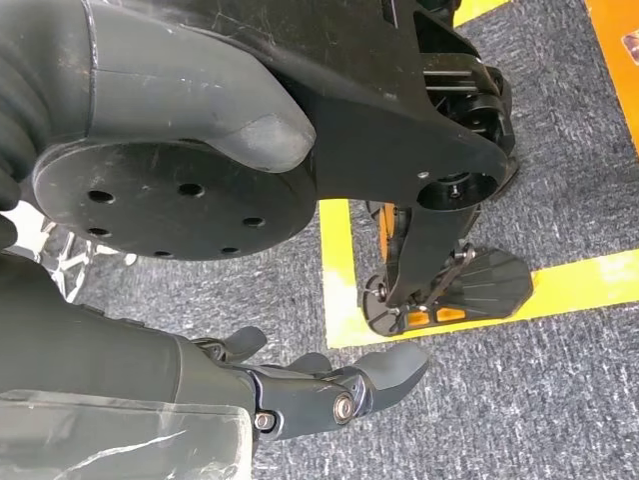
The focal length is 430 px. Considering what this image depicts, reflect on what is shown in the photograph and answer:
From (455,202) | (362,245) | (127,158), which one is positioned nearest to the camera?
(127,158)

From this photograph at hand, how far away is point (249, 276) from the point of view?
0.86m

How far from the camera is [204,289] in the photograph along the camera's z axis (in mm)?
922

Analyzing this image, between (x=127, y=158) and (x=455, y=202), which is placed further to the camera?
(x=455, y=202)

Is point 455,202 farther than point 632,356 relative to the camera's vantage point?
No

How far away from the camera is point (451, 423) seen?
1.916 feet

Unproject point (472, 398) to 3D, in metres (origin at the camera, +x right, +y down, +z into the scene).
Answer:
(0.206, 0.214, 0.580)

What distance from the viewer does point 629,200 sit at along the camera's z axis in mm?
557

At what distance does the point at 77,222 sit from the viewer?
0.17 m

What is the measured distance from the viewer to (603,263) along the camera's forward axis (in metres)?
0.55

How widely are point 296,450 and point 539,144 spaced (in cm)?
60.7

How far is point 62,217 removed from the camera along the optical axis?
0.17 metres

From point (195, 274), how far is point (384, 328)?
477 millimetres

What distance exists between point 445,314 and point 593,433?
0.22 m

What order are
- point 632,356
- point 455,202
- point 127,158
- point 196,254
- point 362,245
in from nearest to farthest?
point 127,158, point 196,254, point 455,202, point 632,356, point 362,245

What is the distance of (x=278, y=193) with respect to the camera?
166 mm

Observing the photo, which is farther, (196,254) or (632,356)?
(632,356)

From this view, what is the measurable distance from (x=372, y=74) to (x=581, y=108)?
0.57 meters

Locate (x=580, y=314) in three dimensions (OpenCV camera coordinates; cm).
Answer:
(32.9, 9.4, 54.5)

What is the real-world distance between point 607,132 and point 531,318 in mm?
278

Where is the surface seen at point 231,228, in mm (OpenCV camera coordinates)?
(-37, -5, 181)

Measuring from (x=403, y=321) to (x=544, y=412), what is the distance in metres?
0.21

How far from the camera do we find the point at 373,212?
2.409ft
